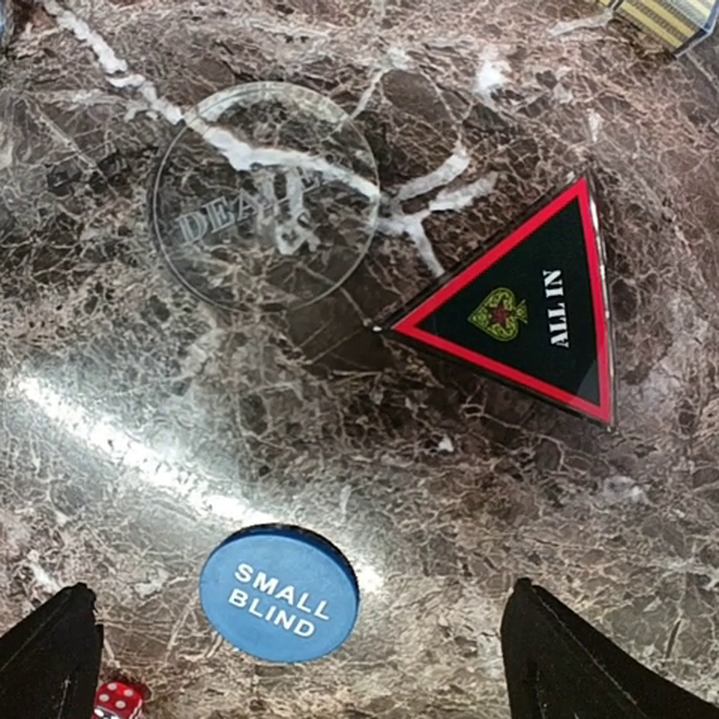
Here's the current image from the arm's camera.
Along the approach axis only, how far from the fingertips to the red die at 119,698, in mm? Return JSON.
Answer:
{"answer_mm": 24}
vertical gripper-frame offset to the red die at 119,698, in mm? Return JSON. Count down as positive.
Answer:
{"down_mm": 94}
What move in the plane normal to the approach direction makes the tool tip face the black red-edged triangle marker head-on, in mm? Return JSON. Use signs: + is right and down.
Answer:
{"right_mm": 51, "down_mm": -48}
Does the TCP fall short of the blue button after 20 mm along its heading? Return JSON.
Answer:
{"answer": true}
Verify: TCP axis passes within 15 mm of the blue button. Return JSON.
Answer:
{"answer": false}
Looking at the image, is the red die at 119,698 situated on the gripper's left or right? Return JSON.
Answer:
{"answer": "left"}
